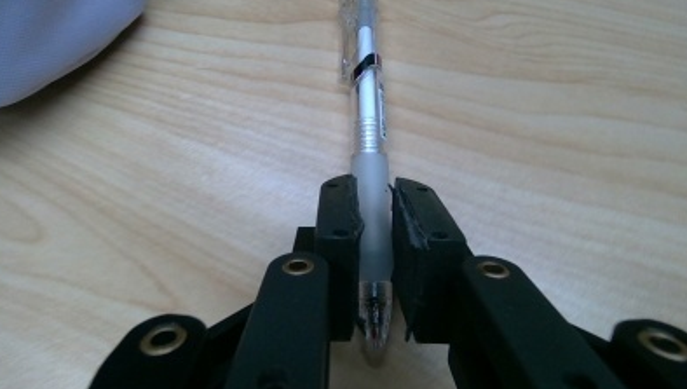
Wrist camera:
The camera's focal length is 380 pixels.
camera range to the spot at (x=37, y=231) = 110 millimeters
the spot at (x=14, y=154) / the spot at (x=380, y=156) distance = 119 millimeters
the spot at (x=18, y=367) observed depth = 93 millimeters
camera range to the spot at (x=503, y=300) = 61 millimeters
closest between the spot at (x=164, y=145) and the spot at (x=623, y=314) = the spot at (x=623, y=314)
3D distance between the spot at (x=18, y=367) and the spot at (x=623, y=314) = 158 millimeters
